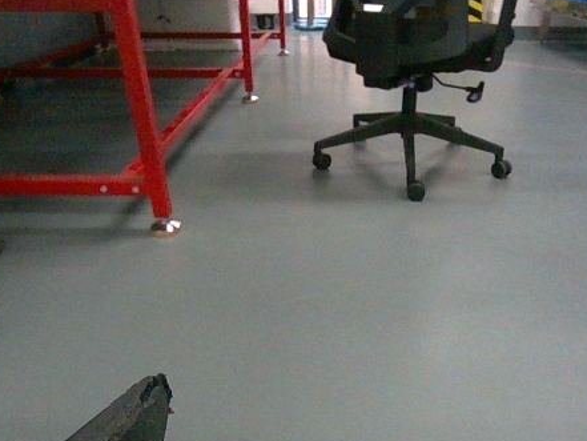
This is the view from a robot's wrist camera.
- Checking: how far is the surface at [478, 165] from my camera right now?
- Approximately 1.83 metres.
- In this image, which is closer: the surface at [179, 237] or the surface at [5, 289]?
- The closer one is the surface at [5, 289].
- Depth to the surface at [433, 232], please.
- The camera is 1.39 metres from the surface at [433, 232].
